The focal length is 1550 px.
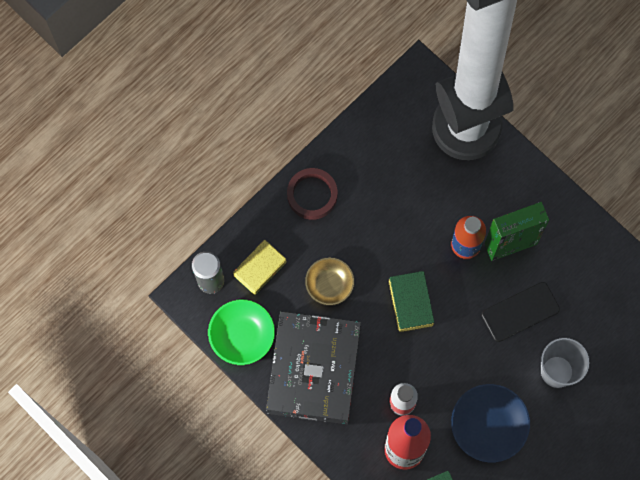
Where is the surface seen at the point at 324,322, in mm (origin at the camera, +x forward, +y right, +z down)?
(2982, 9, 158)

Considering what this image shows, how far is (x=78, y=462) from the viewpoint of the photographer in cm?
281.5

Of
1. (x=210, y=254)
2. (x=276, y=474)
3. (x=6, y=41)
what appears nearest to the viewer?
(x=210, y=254)

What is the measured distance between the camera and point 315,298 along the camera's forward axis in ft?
9.912

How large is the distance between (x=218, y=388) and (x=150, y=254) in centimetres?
39.3

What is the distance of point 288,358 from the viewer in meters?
2.964

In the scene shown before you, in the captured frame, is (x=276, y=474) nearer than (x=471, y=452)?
No

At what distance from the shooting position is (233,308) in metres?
3.024

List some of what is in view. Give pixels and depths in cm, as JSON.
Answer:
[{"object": "cup", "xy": [564, 363], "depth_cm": 300.9}]

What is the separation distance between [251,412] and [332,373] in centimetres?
97.0

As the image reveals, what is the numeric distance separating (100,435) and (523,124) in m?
1.357

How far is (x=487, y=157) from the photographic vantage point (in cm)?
312.3

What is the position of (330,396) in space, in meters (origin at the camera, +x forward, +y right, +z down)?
(2.944, 0.020, 0.297)

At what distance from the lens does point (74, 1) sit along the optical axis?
12.936 ft

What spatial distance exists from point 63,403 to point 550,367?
4.648 ft

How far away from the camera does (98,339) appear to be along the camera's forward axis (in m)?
3.940

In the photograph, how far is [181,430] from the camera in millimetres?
3878

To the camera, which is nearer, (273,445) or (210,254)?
(210,254)
